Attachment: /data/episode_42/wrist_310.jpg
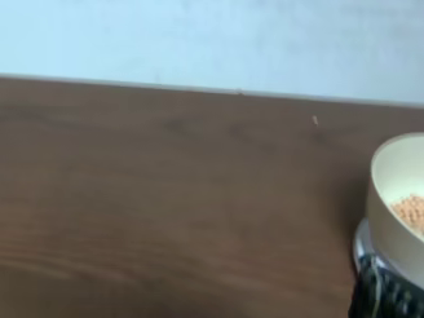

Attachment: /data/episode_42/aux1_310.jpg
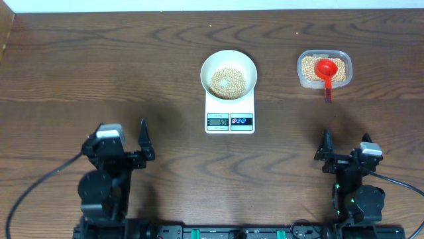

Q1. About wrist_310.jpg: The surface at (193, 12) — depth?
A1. 57 cm.

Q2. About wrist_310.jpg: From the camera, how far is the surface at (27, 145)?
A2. 50 cm.

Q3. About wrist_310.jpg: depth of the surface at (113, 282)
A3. 37 cm.

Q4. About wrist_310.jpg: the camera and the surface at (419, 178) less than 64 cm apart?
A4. Yes.

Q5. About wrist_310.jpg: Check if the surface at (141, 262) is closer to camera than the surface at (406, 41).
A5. Yes.

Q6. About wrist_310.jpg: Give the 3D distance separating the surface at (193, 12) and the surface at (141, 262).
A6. 35 cm.

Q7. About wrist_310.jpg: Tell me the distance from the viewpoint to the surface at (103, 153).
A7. 51 cm.

